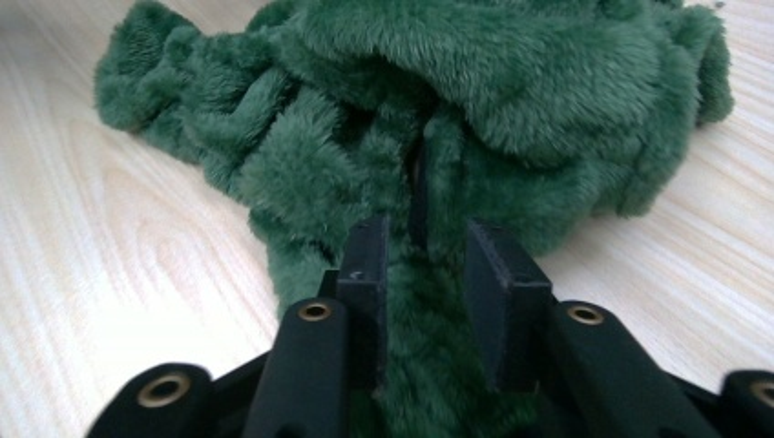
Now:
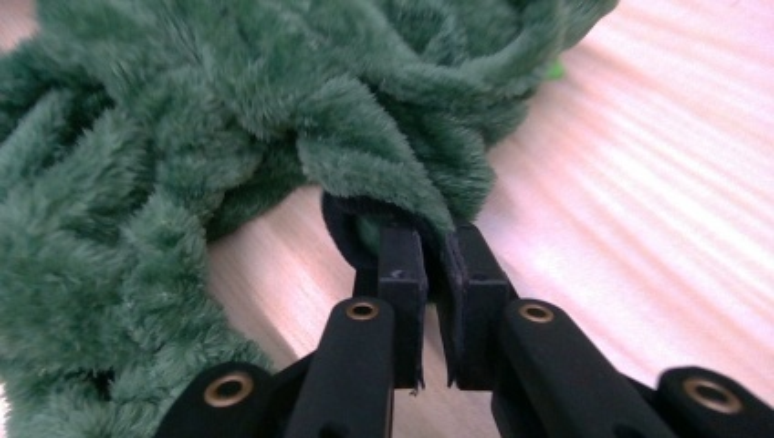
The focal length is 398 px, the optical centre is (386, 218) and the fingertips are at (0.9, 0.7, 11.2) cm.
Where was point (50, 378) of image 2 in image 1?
[299, 242]
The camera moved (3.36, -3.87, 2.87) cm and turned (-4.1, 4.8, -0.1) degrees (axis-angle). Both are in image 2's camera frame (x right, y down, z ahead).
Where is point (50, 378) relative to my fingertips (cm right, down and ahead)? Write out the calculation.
In image 1: (299, 242)
Lens distortion: small
Corrected for the turn = (299, 242) rotated by (4.1, -4.8, 0.1) degrees = (263, 214)
Parallax in x = 263 - 50 = 213 px
Pixels from centre = 263 - 386 = -123 px
Depth = (focal length * move right - pixels from centre * move ahead) / parallax = (398 * 3.36 - (-123) * 2.87) / 213 = (1337.28 - (-353.01)) / 213 = 1690.29 / 213 = 7.9 cm
Right of the camera = (x - centre x) * depth / focal length = (50 - 386) * 7.9 / 398 = -6.7 cm
Down from the camera = (y - centre y) * depth / focal length = (378 - 218) * 7.9 / 398 = 3.2 cm
Offset = (right, down, depth) - fingertips = (-6.7, 3.2, 7.9) - (0.9, 0.7, 11.2) = (-7.6, 2.5, -3.3) cm
Is that point where the fingertips would close? no
